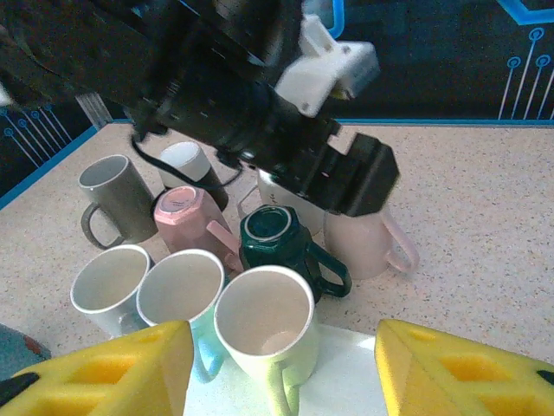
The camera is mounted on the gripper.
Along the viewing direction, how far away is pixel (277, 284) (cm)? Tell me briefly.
Relative to the camera, pixel (277, 284) sits at a depth of 30.3 cm.
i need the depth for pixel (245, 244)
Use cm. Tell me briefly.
The camera is separated from pixel (245, 244) by 32.5 cm.
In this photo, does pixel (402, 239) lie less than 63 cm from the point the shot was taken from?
yes
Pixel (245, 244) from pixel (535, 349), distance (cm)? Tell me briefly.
Measured in 3D, the distance from pixel (245, 244) to pixel (535, 349) is 28.2 cm.
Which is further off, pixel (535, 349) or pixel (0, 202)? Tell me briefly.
Out of pixel (535, 349) and pixel (0, 202), the one further from the camera is pixel (0, 202).
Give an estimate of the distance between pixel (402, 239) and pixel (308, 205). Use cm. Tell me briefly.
A string stretched from pixel (402, 239) to pixel (308, 205) would measure 12.4 cm.
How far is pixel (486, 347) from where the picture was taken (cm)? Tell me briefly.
From the viewpoint of this photo, pixel (486, 347) is 7.1 cm away.
